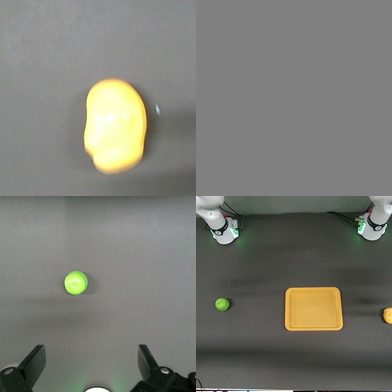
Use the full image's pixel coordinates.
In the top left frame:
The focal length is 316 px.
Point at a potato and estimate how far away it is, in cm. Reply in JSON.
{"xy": [115, 137], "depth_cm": 31.5}
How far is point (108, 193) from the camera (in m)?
0.383
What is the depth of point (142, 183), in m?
0.380
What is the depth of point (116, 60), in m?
0.343
